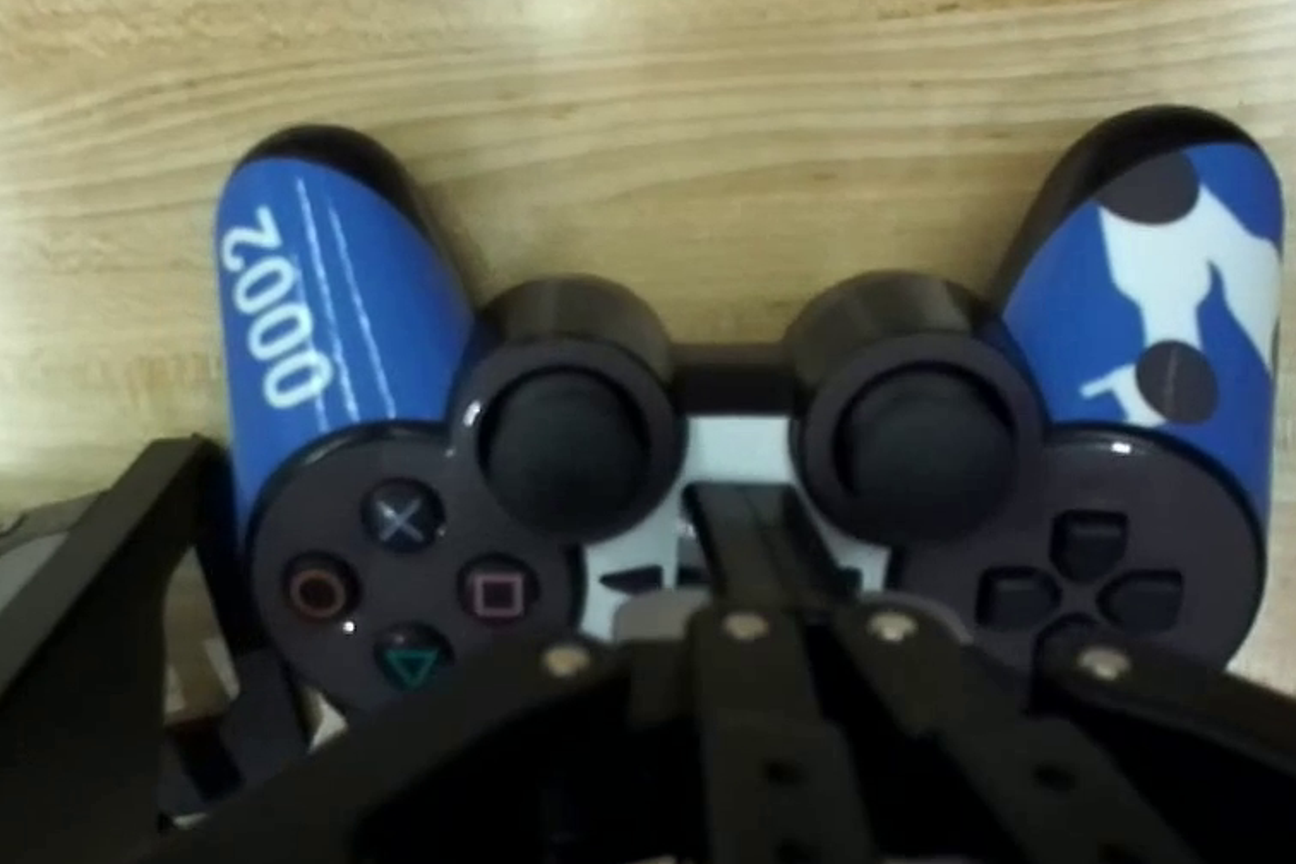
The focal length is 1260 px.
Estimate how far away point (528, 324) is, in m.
0.166
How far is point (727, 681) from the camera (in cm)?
11.5
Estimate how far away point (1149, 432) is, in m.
0.156
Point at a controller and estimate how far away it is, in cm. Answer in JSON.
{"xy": [1012, 431], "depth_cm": 15.5}
